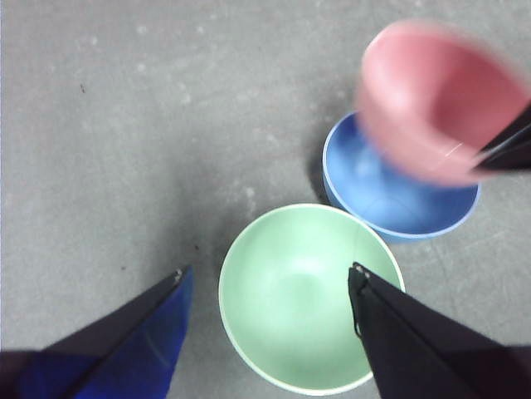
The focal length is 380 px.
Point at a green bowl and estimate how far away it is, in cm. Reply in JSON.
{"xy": [284, 305], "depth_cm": 35.7}
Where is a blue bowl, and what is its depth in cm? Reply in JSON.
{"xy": [406, 209], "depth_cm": 40.8}
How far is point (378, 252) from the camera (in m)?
0.322
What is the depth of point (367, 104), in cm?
28.5
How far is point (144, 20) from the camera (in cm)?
55.8
